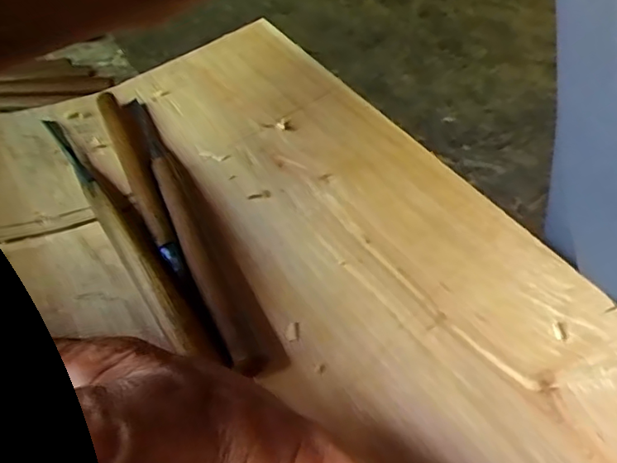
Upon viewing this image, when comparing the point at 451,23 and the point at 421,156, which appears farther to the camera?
the point at 451,23

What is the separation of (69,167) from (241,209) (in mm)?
121

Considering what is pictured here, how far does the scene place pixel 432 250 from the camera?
321 mm

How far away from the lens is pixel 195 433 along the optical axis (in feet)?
0.57

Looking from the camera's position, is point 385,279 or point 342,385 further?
point 385,279

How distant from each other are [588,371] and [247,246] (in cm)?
18.6

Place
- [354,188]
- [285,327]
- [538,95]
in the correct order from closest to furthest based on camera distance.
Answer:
1. [285,327]
2. [354,188]
3. [538,95]

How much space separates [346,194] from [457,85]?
1332mm

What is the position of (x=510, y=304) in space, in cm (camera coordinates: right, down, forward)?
(10.3, 3.7, 29.5)

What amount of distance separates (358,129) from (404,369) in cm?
18.0

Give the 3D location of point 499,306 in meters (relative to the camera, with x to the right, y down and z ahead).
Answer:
(0.097, 0.038, 0.295)

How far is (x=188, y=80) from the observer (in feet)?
1.49

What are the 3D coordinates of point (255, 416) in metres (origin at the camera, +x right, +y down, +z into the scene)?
(-0.018, 0.061, 0.191)

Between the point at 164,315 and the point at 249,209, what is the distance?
97 millimetres

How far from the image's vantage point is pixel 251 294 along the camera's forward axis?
12.17 inches

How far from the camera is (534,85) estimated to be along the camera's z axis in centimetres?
162.2

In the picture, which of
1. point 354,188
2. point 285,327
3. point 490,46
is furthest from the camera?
point 490,46

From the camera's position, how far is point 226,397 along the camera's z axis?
0.19 metres

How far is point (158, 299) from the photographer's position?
0.29 m

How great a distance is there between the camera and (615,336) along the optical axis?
0.911 feet

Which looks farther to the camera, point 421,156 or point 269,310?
point 421,156

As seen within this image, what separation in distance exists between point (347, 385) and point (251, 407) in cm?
9.4

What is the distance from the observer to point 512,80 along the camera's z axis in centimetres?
165.4
